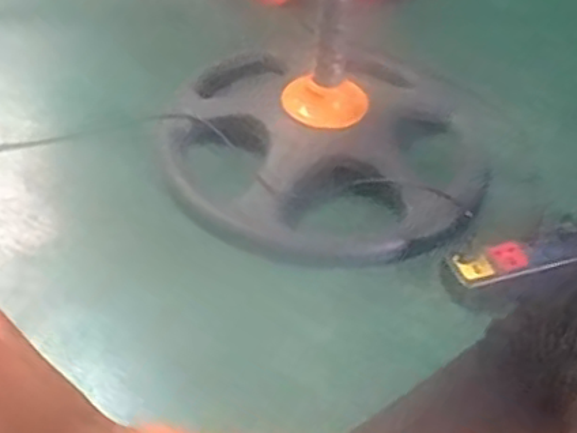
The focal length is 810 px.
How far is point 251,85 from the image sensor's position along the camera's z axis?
1.315 metres

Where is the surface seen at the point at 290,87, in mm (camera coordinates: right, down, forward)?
(3, -192, 1207)

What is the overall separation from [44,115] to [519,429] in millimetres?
885

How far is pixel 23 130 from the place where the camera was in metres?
1.248

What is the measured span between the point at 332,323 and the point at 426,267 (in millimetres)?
155

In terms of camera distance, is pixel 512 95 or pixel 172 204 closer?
pixel 172 204

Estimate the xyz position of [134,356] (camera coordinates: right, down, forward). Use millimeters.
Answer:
(-179, 162, 934)

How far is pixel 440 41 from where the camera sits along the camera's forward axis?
4.980 ft

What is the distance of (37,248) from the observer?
105.4 cm

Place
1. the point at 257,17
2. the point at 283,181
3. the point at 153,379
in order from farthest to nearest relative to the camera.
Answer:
the point at 257,17 → the point at 283,181 → the point at 153,379

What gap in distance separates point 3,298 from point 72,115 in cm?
36.0

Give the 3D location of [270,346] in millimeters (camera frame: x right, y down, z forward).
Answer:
(-22, 155, 962)

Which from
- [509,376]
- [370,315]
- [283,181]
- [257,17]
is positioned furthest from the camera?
[257,17]

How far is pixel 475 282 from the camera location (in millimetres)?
1007

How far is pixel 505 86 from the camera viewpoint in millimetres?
1454

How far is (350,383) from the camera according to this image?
0.947 meters

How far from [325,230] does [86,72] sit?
51.5cm

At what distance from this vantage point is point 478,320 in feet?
3.338

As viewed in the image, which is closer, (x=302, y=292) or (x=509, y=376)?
(x=509, y=376)

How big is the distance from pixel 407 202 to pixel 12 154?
57.9 cm

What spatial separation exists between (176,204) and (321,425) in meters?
0.376

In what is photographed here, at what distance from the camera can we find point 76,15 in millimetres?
1490

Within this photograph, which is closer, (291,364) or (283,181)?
(291,364)
